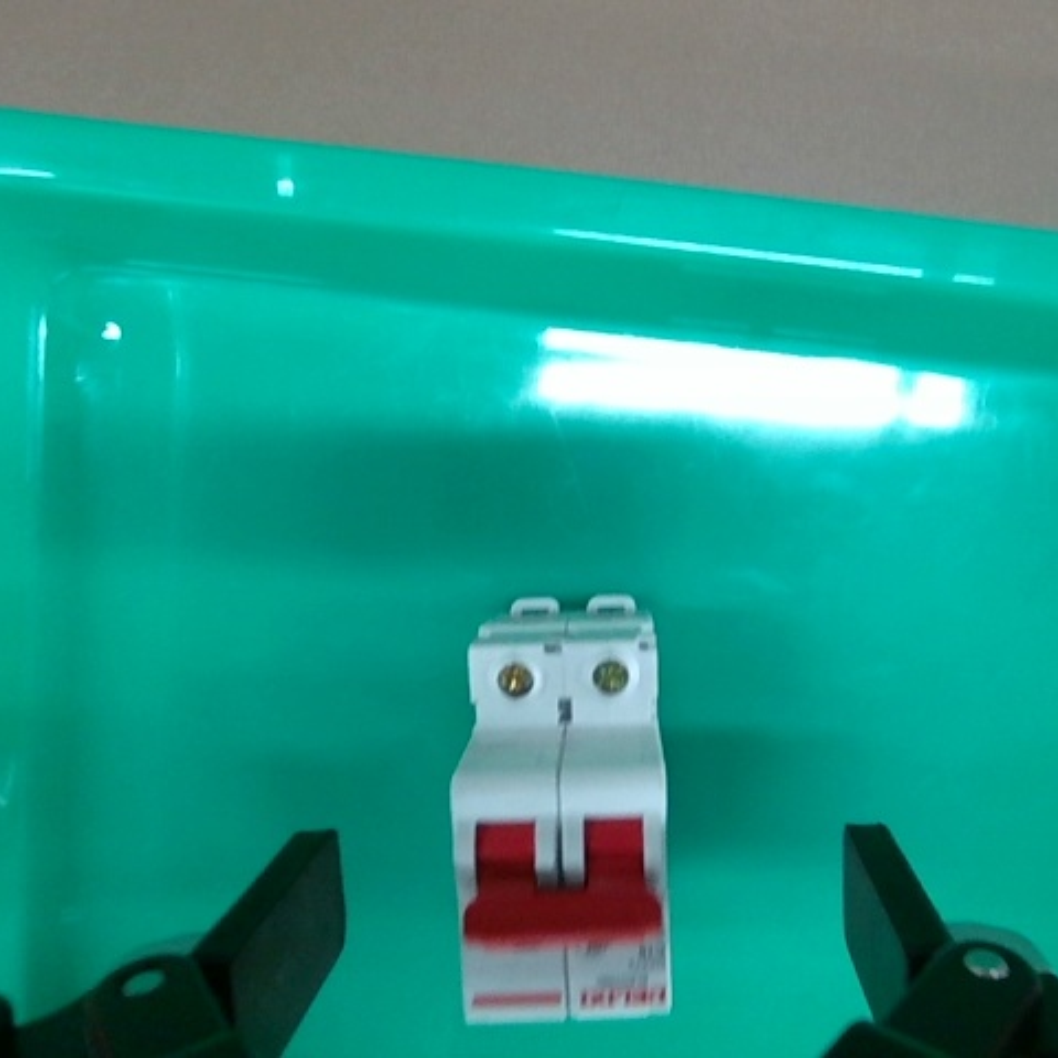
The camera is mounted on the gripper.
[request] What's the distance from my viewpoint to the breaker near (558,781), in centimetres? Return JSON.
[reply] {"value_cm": 15.3}
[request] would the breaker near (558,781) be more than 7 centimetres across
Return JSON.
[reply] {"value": false}
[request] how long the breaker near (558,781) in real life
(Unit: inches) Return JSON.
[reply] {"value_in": 3.4}
